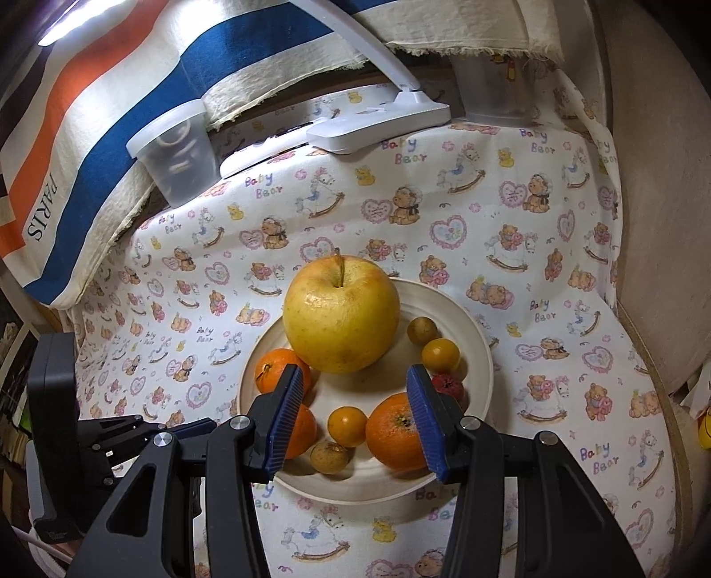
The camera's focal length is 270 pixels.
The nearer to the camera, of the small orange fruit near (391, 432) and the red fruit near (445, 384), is the small orange fruit.
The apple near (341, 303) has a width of 8 centimeters.
